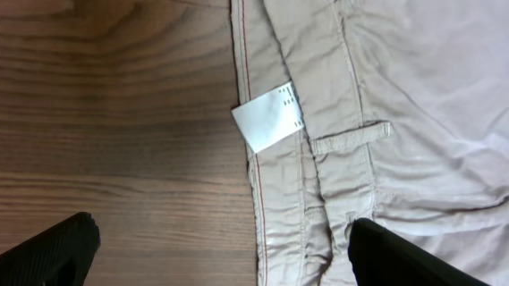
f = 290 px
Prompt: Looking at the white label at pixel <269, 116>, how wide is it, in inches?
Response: 1.8 in

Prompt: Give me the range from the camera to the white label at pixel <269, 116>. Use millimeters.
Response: 207 mm

